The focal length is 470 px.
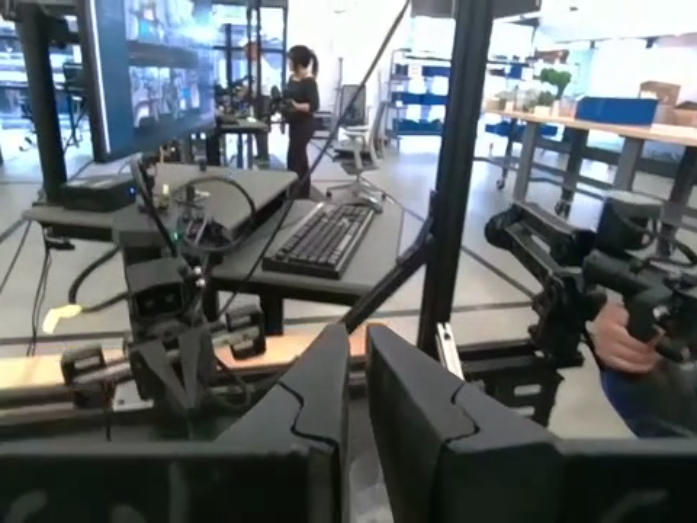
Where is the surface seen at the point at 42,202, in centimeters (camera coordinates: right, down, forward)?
(-68.5, -13.2, 100.0)

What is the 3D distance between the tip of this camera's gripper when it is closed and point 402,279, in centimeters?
54.8

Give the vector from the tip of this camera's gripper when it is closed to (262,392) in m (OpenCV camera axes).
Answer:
(-0.125, 0.166, 0.546)

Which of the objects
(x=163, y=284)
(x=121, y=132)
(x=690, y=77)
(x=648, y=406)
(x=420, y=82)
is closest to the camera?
(x=163, y=284)

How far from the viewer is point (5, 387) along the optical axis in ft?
2.026

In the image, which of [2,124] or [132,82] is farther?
[2,124]

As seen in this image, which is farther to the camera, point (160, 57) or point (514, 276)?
point (514, 276)

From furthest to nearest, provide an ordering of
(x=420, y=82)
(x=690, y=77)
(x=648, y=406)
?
(x=420, y=82) > (x=690, y=77) > (x=648, y=406)

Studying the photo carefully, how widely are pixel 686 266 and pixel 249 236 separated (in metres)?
0.811

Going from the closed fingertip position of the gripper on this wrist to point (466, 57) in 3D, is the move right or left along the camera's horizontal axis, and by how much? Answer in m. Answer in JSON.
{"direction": "right", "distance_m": 0.133}

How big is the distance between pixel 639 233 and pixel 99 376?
65.8cm

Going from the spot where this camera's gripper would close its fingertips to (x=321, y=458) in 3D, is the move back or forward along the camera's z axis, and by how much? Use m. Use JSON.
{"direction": "back", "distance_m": 0.065}

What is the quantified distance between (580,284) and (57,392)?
0.772m

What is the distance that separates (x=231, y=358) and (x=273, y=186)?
68.9cm

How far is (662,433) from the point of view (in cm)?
76.4

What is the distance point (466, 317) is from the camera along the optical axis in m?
2.881

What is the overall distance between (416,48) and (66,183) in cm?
538.3

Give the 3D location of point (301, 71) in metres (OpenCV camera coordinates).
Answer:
(-0.458, -1.802, 4.456)

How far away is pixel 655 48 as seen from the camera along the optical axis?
4.761 meters

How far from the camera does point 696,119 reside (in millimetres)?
3695

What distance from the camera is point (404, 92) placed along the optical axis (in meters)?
5.723

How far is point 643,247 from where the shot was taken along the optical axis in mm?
652

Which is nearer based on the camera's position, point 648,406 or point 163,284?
point 163,284

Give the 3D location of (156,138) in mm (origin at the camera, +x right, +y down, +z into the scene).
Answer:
(-454, -289, 1076)

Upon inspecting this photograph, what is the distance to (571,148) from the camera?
459.6 cm

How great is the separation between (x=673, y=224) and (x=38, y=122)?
4129mm

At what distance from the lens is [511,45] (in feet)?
16.953
